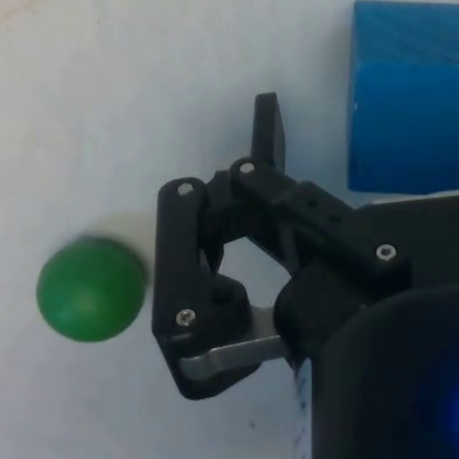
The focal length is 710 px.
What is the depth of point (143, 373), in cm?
37.1
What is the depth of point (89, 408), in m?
0.387
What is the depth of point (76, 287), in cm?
28.8
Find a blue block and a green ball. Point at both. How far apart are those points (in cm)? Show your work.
Blue block: pixel (431, 64), depth ≈ 20.9 cm
Green ball: pixel (91, 280), depth ≈ 29.1 cm
Offset in the image plane ≈ 14.6 cm
Depth offset = 29.1 − 20.9 = 8.2 cm
Distance = √(offset in the image plane² + depth offset²) = √(14.6² + 8.2²) = 16.7 cm
